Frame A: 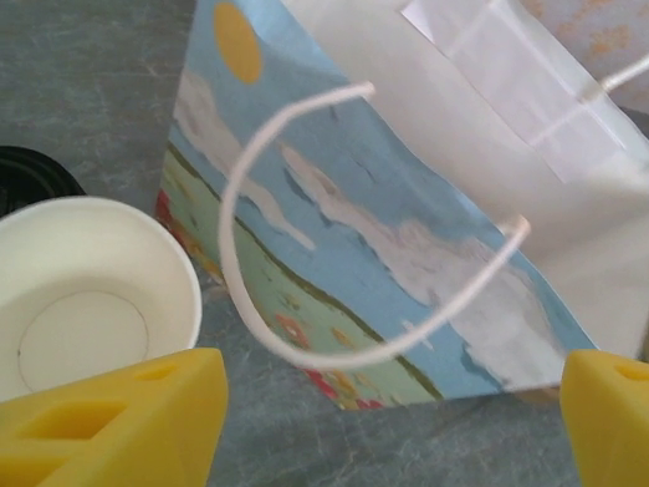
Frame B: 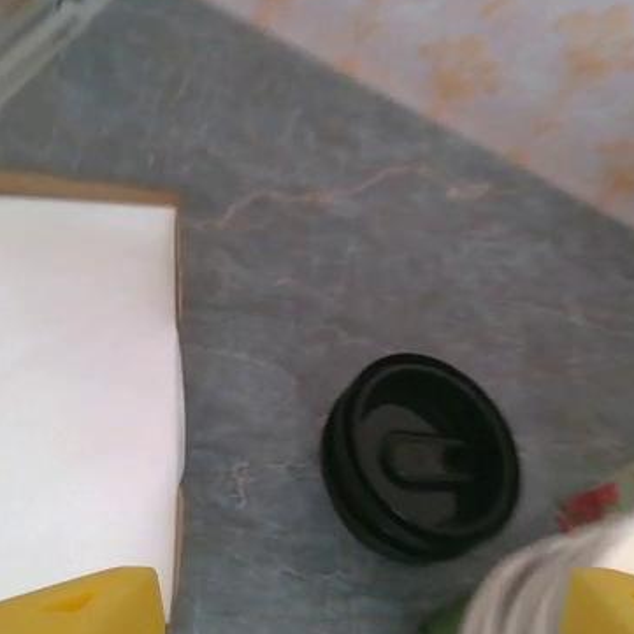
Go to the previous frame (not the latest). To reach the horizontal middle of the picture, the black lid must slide right.
